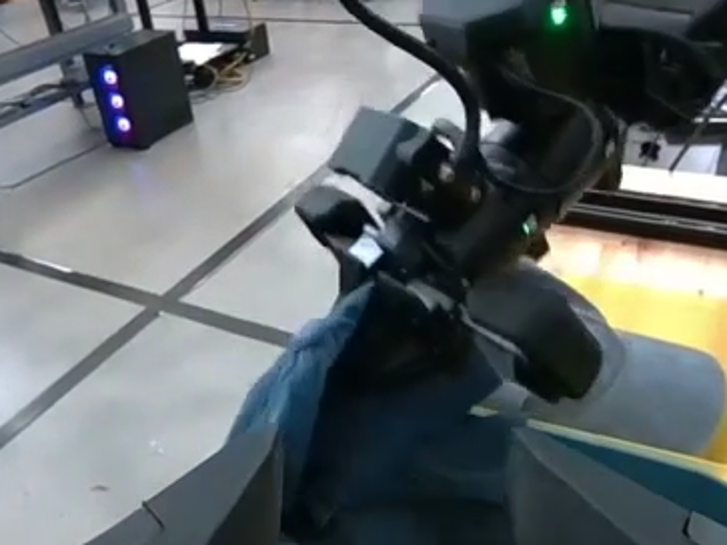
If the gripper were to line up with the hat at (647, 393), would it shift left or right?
right
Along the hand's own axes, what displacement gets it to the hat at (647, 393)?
right by 20.6 centimeters, down by 13.4 centimeters and forward by 33.1 centimeters
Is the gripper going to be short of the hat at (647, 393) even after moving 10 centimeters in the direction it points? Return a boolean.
true
